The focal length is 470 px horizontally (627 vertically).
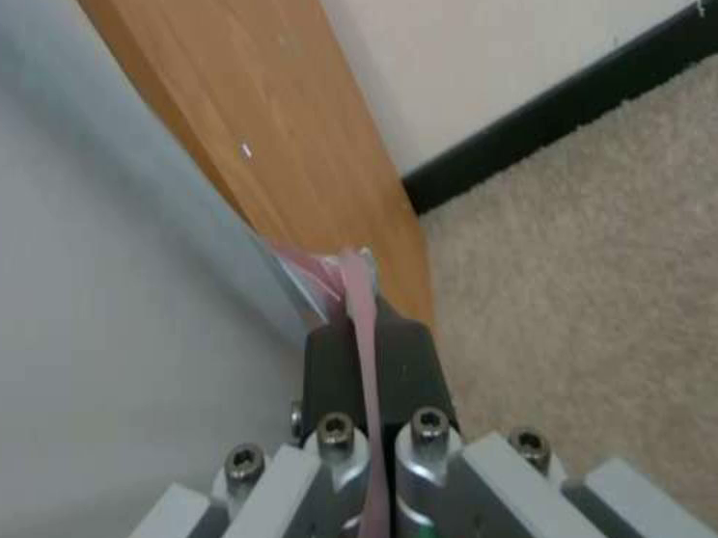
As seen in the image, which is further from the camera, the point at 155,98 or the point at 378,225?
the point at 378,225

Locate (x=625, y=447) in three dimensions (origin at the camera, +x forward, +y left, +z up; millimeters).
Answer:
(373, -204, -103)

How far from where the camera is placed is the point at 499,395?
45.0 cm

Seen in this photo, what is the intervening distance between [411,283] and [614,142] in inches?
10.83

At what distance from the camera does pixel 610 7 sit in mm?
577

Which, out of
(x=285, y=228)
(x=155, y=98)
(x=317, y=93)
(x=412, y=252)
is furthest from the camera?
(x=412, y=252)

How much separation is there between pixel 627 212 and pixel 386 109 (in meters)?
0.293

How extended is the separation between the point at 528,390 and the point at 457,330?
0.321 ft

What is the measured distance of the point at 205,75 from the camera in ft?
0.818

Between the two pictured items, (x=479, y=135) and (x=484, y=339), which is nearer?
(x=484, y=339)

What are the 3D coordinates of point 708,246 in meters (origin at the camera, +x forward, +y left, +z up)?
(0.434, -0.309, 0.015)

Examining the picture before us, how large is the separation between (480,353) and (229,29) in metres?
0.335

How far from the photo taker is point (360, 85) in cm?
60.2

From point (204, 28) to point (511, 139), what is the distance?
0.464 metres

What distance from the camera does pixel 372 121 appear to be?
0.565 metres

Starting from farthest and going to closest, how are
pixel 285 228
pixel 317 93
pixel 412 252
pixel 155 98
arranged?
pixel 412 252
pixel 317 93
pixel 285 228
pixel 155 98

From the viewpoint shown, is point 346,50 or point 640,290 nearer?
point 640,290

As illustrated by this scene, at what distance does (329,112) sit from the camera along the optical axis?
425 millimetres

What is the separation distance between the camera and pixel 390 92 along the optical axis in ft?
2.004

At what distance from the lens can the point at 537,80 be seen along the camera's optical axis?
0.618 m

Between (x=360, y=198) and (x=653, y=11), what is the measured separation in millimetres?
421

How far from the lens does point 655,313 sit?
0.421 m

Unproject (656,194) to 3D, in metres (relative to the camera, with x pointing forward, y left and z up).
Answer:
(0.491, -0.299, 0.057)
